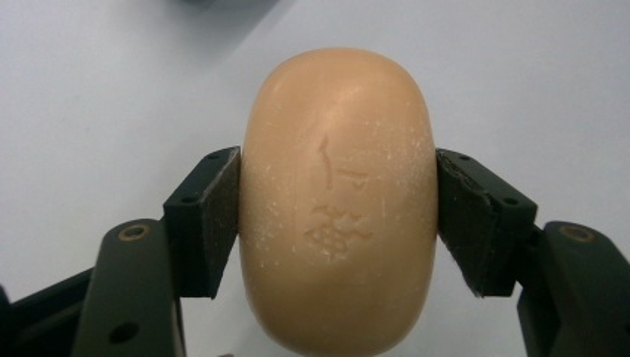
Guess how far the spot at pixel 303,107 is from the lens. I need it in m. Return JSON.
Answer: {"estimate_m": 0.083}
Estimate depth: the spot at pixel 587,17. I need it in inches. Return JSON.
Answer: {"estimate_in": 7.6}
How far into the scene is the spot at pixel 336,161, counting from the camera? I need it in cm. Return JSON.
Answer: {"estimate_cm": 7.9}
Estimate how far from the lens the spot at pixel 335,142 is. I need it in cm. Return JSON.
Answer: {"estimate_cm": 7.9}
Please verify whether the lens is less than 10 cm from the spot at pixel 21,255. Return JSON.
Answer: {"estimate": false}
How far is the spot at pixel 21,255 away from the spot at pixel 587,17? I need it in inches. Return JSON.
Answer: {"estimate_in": 14.0}
